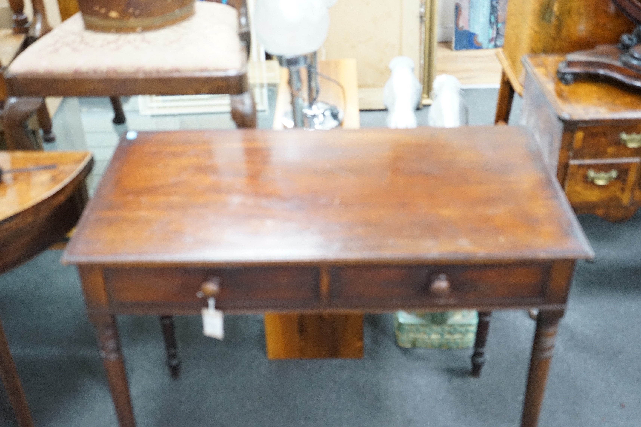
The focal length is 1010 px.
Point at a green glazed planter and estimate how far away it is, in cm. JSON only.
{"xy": [436, 329], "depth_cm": 266.9}
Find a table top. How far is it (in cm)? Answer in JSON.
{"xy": [328, 199], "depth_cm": 209.7}
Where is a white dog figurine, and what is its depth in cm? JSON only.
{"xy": [402, 94], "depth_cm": 322.2}
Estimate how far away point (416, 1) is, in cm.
371.5
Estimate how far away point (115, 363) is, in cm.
209.1
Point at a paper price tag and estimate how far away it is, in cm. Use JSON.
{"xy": [213, 322], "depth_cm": 201.6}
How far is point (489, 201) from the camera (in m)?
2.071
